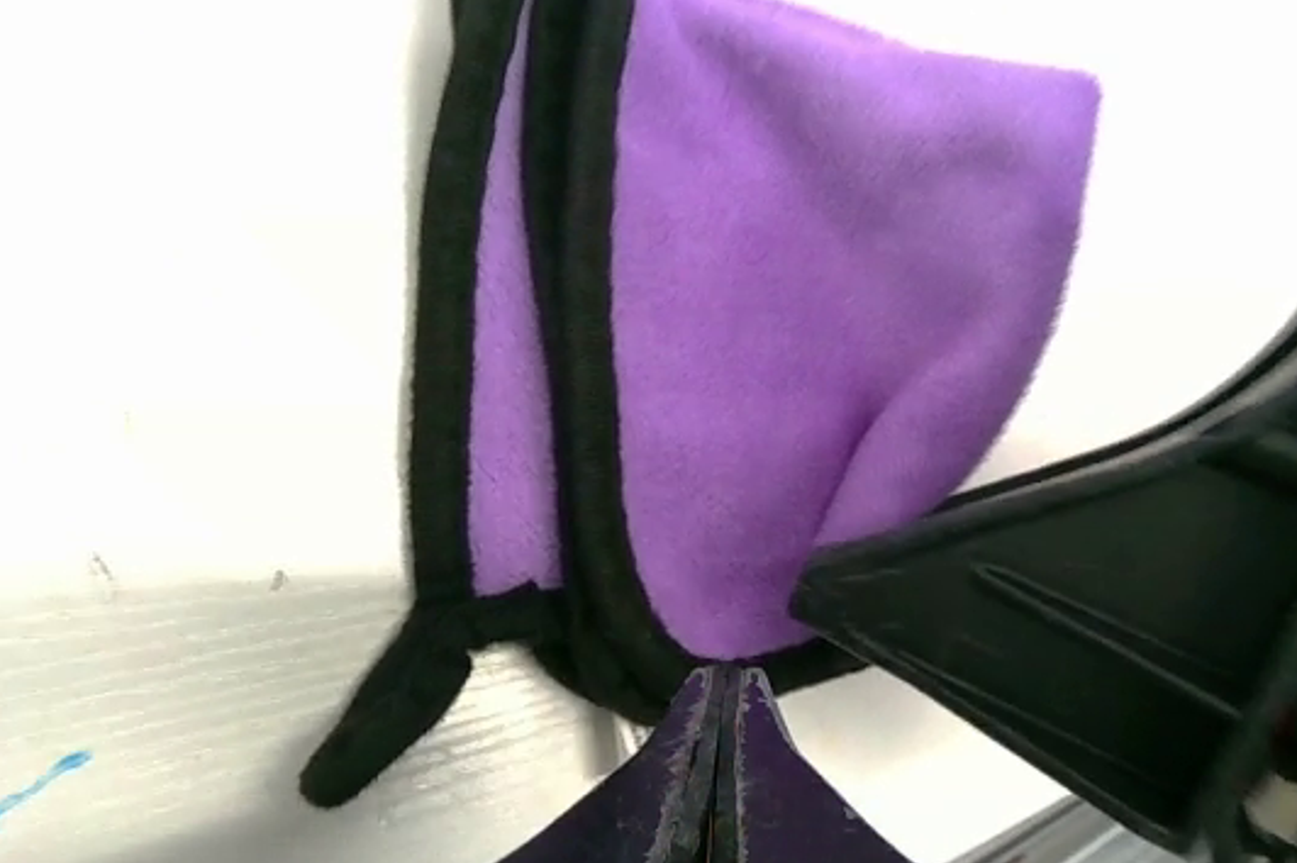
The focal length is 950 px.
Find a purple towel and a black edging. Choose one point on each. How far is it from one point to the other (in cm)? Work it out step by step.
Purple towel: at (749, 242), depth ≈ 19.9 cm
Black edging: at (625, 661), depth ≈ 18.6 cm
Offset in the image plane ≈ 8.9 cm
Depth offset = 19.9 - 18.6 = 1.3 cm
Total distance = √(offset in the image plane² + depth offset²) = √(8.9² + 1.3²) = 9.0 cm
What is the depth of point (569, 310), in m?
0.175
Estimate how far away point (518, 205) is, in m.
0.175
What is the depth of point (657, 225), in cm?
18.8
